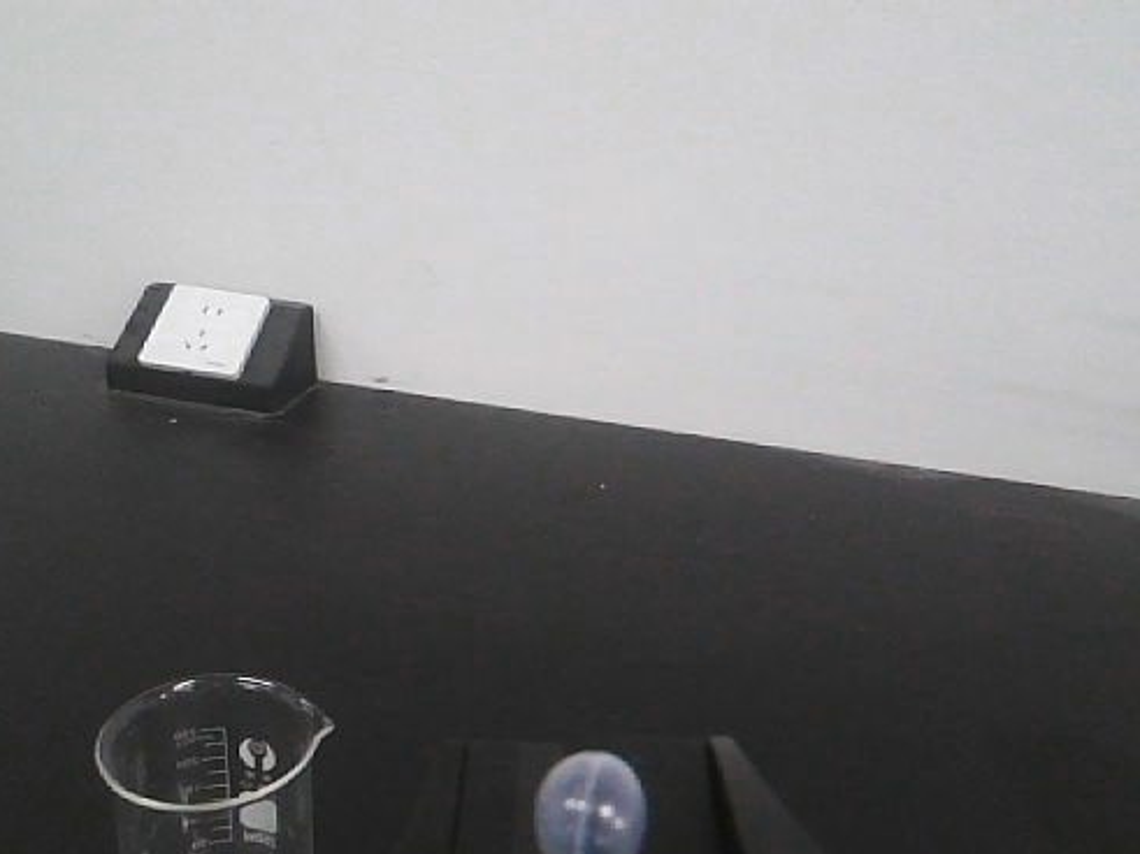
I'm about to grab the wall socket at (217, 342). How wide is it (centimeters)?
about 9 centimeters

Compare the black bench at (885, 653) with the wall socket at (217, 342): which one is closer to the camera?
the black bench

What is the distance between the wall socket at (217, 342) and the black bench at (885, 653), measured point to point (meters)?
about 0.59 meters

